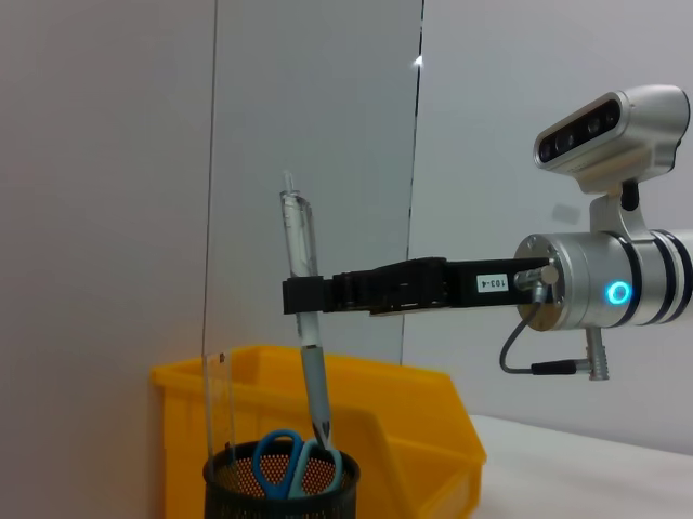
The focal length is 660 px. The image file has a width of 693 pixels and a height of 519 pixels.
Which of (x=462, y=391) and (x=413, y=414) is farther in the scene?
(x=462, y=391)

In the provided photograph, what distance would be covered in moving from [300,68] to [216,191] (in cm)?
16.7

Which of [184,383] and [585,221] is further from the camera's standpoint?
[585,221]

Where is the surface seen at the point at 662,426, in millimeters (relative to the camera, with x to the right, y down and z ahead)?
(369, 188, 760)

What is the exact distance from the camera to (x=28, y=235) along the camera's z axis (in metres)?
0.395

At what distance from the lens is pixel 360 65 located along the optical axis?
72.6 cm

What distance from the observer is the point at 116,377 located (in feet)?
1.517

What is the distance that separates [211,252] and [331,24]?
28.1cm

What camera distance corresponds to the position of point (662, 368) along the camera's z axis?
2.484ft

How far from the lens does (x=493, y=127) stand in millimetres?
824

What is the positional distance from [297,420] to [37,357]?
0.165 meters

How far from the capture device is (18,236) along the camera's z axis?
0.390 metres

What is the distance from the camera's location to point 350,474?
1.191 ft

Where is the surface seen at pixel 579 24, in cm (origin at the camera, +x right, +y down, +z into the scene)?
(28.0, -27.7, 77.5)

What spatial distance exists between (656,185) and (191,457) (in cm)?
58.6

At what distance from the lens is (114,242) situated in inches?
17.77

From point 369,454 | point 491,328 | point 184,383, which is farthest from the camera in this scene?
point 491,328
